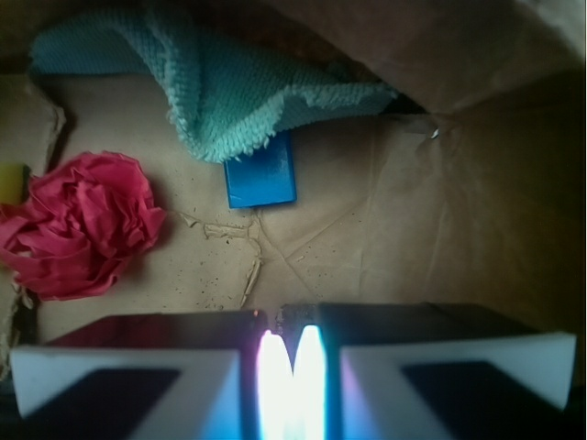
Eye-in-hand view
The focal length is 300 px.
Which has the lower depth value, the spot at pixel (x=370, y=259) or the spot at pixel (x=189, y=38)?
the spot at pixel (x=189, y=38)
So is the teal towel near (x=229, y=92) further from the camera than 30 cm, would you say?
nope
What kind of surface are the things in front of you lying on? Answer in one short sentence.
They're lying on a brown, creased surface that looks like paper or cardboard.
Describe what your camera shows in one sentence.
Beyond my gripper's two fingers, a teal cloth partly covers a blue block, with a crumpled red thing to the left, all on a creased brown surface.
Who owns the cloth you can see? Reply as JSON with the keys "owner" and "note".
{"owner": null, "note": "I can't tell who owns the cloth from a photo."}
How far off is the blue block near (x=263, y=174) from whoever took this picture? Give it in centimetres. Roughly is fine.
13 cm
